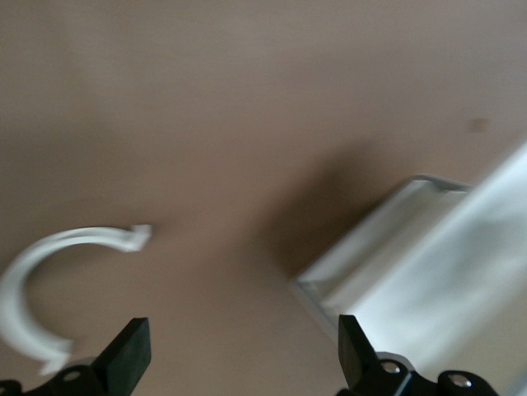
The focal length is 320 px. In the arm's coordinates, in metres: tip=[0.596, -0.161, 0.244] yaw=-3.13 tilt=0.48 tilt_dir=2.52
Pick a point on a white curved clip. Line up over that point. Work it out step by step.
White curved clip: at (24, 266)
Where the gripper would land: (173, 185)
Offset right in the picture ≈ -0.167 m
Offset up in the picture ≈ -0.065 m
Picture right, in the arm's axes = (cos(yaw), sin(yaw)) = (cos(-3.13), sin(-3.13)) = (-1.000, -0.012)
Picture up, in the arm's axes = (-sin(yaw), cos(yaw)) = (0.012, -1.000)
Move = offset right × picture right + offset up × picture up = -0.167 × (-1.000, -0.012) + (-0.065) × (0.012, -1.000) = (0.166, 0.067) m
Target = tip + move = (0.596, -0.161) + (0.166, 0.067) = (0.762, -0.094) m
Distance to move = √(0.166² + 0.067²) = 0.179 m
Lined up already (within 0.02 m)? 0.179 ≥ 0.02, so no
